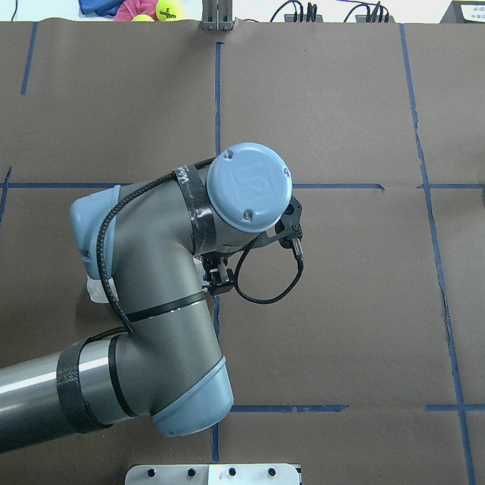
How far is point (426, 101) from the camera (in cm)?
97.1
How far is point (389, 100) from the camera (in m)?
0.972
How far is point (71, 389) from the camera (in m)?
0.399
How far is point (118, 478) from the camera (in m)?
0.713
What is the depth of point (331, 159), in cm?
92.3
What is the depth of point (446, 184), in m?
0.900
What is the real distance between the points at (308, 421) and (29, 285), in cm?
52.6
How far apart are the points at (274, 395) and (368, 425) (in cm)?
15.6
